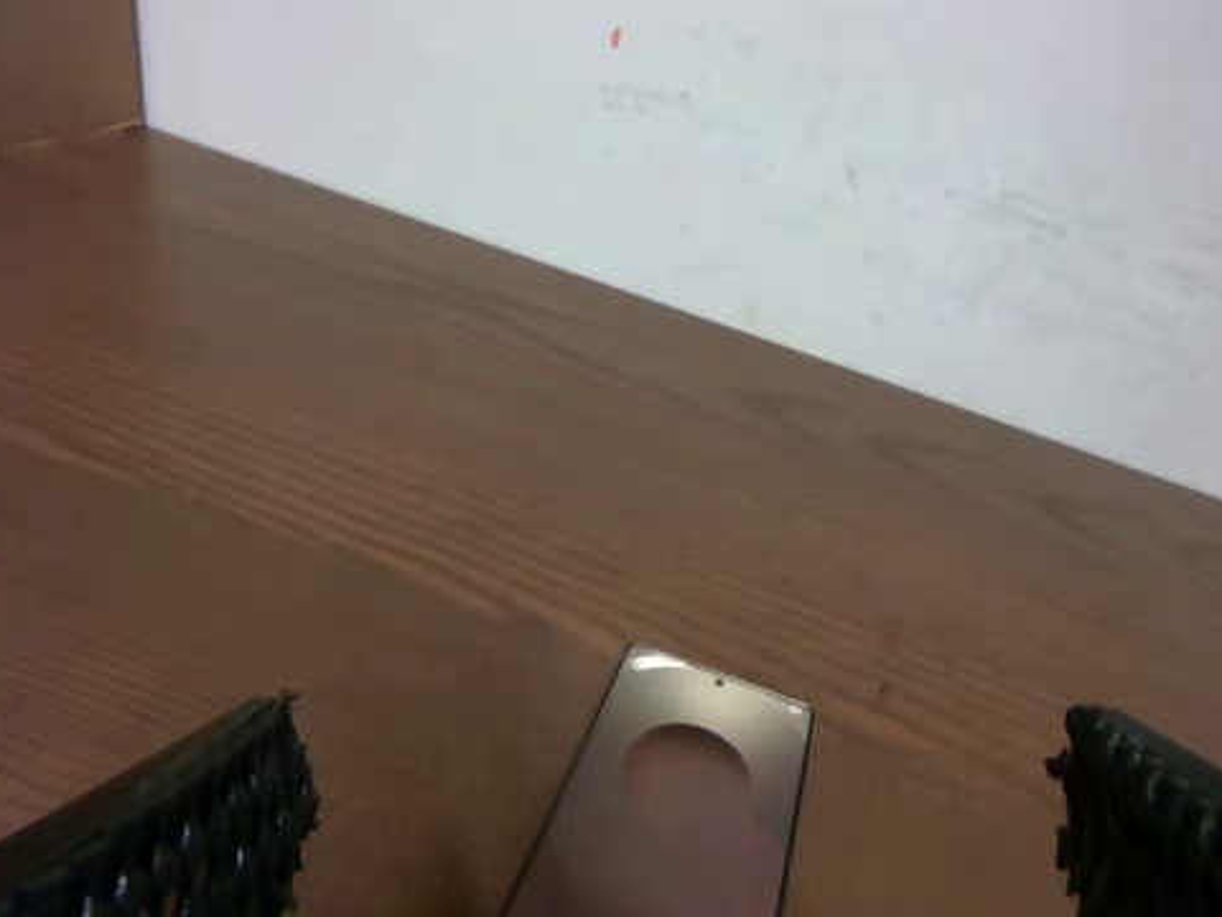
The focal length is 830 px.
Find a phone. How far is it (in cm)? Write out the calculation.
Pixel: (668, 831)
Edges: (569, 777), (787, 857)
Apparent size = √((787 - 569)² + (857 - 777)²) = 232 px
Physical size ≈ 7.5 cm
Distance from the camera = focal length · physical size / apparent size = 830 · 7.5 / 232 = 26.8 cm
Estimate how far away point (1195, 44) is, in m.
0.478
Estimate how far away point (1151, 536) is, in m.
0.515
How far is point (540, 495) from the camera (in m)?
0.382
